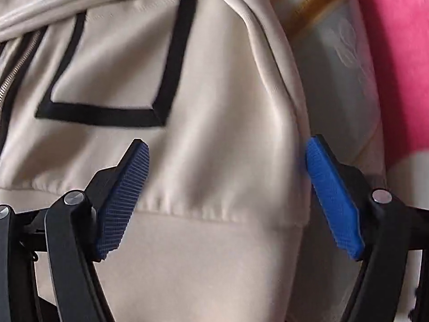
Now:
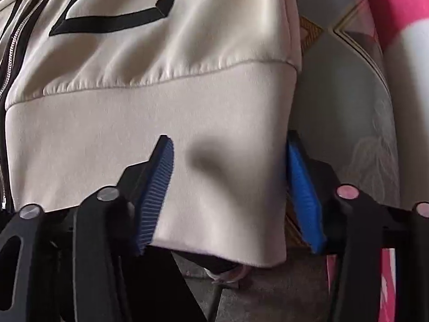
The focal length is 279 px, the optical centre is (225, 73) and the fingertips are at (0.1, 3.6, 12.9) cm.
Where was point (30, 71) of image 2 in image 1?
[18, 157]
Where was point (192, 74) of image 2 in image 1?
[193, 217]
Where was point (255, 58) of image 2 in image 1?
[262, 222]
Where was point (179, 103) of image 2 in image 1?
[179, 244]
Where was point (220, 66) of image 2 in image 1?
[224, 217]
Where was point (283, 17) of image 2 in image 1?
[296, 165]
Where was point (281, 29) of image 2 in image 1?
[292, 187]
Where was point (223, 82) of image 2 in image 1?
[227, 237]
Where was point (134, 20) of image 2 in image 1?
[127, 119]
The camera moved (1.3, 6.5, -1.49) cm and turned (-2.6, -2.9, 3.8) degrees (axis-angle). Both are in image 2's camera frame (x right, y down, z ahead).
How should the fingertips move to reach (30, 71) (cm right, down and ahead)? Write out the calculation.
Match in image 1: (18, 157)
Lens distortion: too large to triangulate
Depth by eye ≈ 18.0 cm
Right of the camera ≈ -15.3 cm
Down from the camera ≈ -0.2 cm
From the fingertips = (right, down, depth) - fingertips = (-15.3, -0.2, 18.0) - (0.1, 3.6, 12.9) = (-15.4, -3.8, 5.1) cm
If I closed now, would that point be between the fingertips? no
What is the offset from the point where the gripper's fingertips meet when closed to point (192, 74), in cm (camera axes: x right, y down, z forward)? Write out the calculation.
Match in image 1: (193, 217)
Lens distortion: too large to triangulate
Depth by eye ≈ 14.9 cm
Right of the camera = (x - centre x) · depth / focal length = (192 - 225) · 14.9 / 279 = -1.8 cm
Down from the camera = (y - centre y) · depth / focal length = (74 - 73) · 14.9 / 279 = 0.1 cm
From the fingertips = (right, down, depth) - fingertips = (-1.8, 0.1, 14.9) - (0.1, 3.6, 12.9) = (-1.9, -3.5, 2.0) cm
If I closed now, would that point be between the fingertips? no
